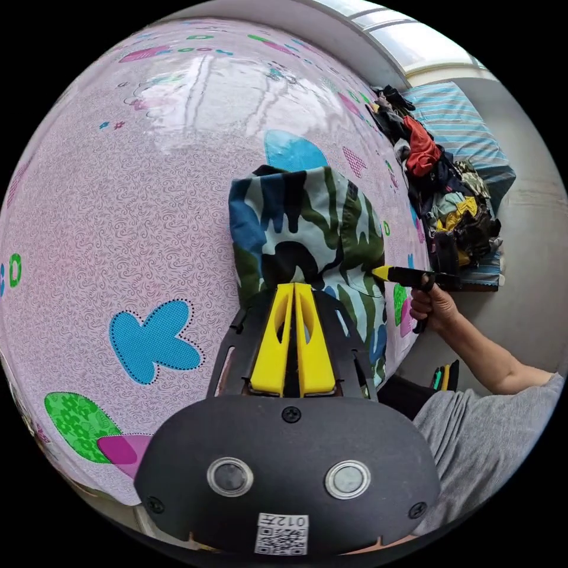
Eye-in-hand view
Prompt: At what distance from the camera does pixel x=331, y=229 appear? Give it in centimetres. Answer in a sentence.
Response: Measured from the camera, pixel x=331, y=229 is 19.0 cm away.

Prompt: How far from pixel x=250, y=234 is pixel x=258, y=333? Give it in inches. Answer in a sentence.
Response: The actual distance between pixel x=258, y=333 and pixel x=250, y=234 is close to 3.8 in.

